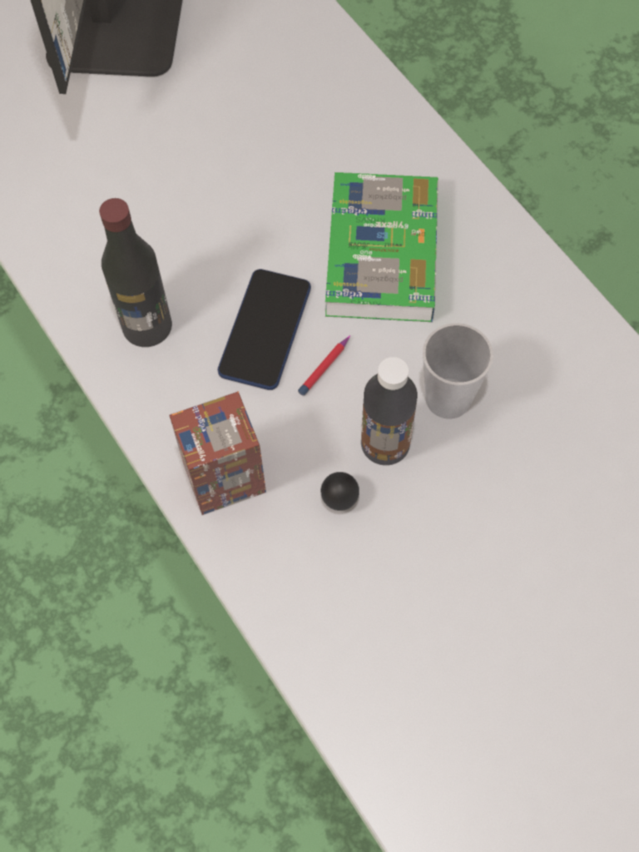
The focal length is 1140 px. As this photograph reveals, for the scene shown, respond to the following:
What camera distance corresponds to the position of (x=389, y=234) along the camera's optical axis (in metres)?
1.374

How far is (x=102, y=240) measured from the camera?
1.414 metres

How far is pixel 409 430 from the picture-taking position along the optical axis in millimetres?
1225

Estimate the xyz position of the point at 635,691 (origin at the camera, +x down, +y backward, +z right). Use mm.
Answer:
(273, -1175, 324)

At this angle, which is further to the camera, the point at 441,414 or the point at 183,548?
the point at 183,548

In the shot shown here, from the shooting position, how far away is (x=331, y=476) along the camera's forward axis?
4.062 ft

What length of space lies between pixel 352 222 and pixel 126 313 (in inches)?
11.80

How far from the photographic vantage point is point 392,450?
1246 millimetres

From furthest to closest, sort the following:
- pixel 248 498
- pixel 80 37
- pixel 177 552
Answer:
pixel 177 552
pixel 80 37
pixel 248 498

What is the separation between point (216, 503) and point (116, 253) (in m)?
0.288

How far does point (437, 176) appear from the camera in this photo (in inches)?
57.13

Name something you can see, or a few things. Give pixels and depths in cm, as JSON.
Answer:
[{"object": "ball", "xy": [339, 491], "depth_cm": 122.6}]

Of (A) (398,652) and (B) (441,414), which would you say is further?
(B) (441,414)

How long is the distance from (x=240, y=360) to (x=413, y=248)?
0.247 meters

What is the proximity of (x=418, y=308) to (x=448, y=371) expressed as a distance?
8.5 cm

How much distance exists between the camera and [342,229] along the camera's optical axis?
1378 mm

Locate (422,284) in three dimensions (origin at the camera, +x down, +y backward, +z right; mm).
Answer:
(-167, -1344, 121)

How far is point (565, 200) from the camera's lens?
87.74 inches
